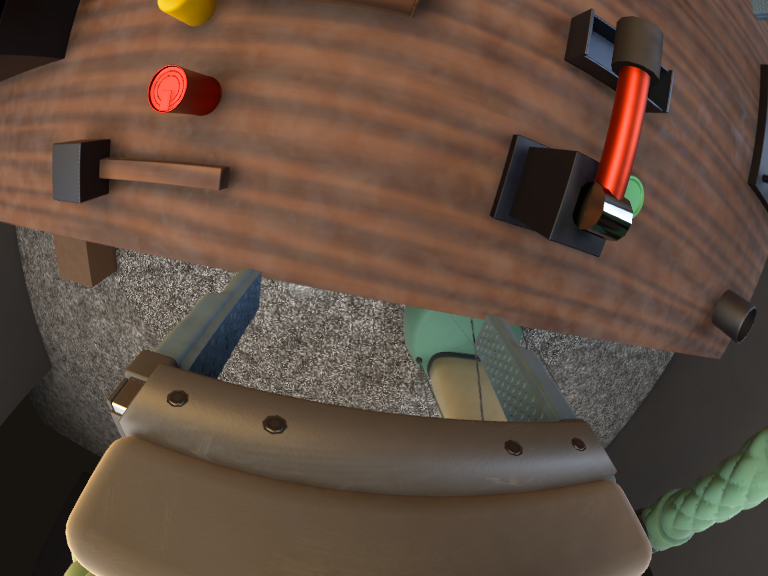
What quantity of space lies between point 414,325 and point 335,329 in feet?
1.37

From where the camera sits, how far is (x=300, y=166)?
0.38 metres

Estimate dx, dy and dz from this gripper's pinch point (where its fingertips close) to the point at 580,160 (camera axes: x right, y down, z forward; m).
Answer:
(0.204, -0.141, 0.112)

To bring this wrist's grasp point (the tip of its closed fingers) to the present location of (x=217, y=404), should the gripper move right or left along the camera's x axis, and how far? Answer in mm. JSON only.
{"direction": "left", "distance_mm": 28}

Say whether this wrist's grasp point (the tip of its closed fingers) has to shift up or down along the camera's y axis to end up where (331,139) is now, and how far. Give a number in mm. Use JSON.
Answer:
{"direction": "up", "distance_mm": 199}

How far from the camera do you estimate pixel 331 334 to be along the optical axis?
1496mm

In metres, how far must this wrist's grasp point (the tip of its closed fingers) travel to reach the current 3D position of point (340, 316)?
1.32

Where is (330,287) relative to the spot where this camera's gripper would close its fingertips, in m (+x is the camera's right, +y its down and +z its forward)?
(-0.073, -0.012, 0.305)

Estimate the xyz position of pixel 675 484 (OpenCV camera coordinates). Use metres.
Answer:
(2.141, 1.443, 1.316)

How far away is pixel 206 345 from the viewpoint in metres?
0.09

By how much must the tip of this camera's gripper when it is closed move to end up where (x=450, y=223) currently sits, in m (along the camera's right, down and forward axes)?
(0.095, -0.099, 0.271)

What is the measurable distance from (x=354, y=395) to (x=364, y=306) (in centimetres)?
55.9

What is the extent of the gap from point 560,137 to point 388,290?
33.9 centimetres

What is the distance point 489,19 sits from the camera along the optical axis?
0.30 m

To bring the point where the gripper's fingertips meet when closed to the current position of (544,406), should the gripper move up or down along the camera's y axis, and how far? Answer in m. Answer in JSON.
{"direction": "down", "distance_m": 0.030}

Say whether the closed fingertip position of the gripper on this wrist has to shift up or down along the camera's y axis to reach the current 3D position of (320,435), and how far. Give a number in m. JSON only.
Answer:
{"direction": "down", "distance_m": 0.016}

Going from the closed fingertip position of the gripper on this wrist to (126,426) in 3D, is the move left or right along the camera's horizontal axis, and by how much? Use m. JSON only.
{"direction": "left", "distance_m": 0.042}

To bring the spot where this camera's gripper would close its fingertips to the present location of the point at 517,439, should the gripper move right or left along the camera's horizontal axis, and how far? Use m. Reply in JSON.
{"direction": "right", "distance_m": 0.035}

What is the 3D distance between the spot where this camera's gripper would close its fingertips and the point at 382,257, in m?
0.29

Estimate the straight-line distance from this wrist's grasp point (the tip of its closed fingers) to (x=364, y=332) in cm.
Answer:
136.2
